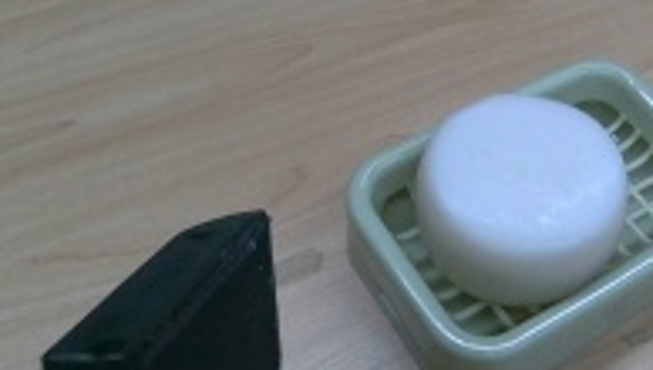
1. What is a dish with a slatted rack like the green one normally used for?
Holding soap while it drains
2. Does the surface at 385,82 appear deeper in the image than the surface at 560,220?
Yes.
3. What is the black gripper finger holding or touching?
Nothing that can be seen
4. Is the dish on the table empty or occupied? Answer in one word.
Occupied
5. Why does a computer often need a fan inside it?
The fan moves air over hot parts such as the processor so they don't overheat.
